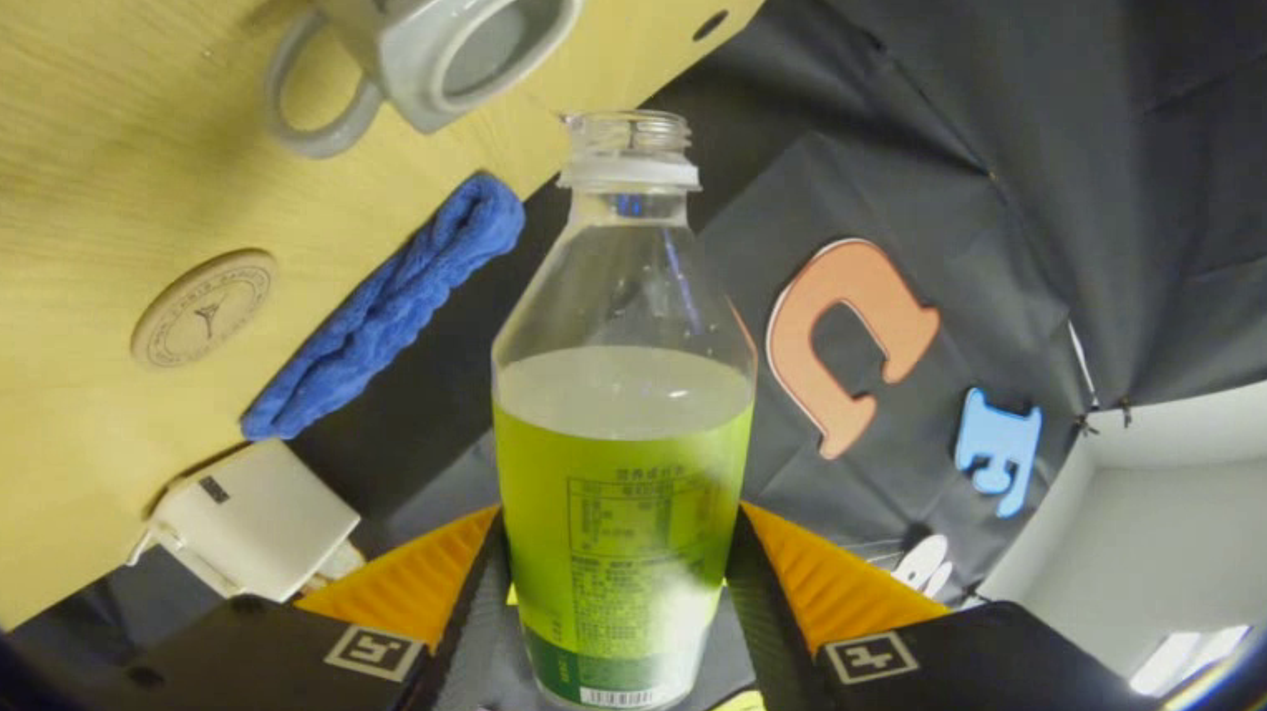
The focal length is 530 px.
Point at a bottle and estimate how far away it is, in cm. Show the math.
Location: (621, 348)
Edge pixels: (495, 415), (750, 415)
Span in the image = 750 − 495 = 255 px
Real span ≈ 5.4 cm
Distance from the camera = focal length × real span / span in the image = 530 × 5.4 / 255 = 11.2 cm
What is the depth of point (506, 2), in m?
0.11
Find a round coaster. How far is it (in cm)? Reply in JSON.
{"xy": [208, 304], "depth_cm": 23.0}
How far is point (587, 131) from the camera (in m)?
0.11
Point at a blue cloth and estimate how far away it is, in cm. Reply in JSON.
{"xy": [473, 229], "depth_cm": 46.7}
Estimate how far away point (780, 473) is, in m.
0.74
